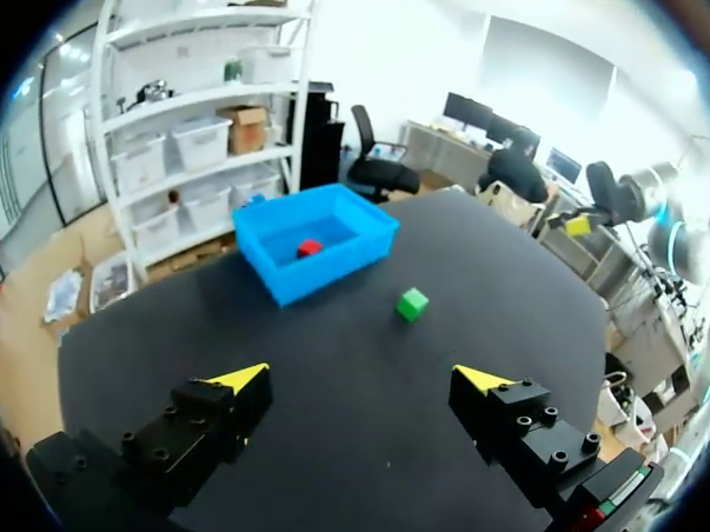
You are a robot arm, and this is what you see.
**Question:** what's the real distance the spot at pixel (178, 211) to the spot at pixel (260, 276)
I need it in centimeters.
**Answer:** Approximately 127.1 cm.

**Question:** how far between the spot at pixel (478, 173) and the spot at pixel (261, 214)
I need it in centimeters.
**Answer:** Approximately 307.1 cm.

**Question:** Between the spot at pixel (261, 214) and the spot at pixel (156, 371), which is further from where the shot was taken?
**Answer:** The spot at pixel (261, 214).

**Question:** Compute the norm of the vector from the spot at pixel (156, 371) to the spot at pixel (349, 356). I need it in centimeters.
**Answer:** Approximately 25.6 cm.

